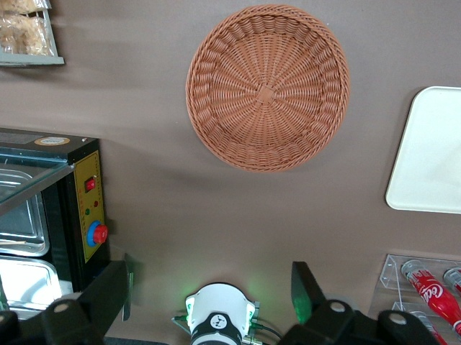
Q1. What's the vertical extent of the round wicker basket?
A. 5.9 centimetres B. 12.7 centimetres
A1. A. 5.9 centimetres

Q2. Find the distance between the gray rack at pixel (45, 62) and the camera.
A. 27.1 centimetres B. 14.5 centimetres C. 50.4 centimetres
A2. C. 50.4 centimetres

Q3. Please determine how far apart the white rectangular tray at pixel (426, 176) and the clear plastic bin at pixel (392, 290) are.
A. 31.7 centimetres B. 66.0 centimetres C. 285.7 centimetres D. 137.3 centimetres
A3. A. 31.7 centimetres

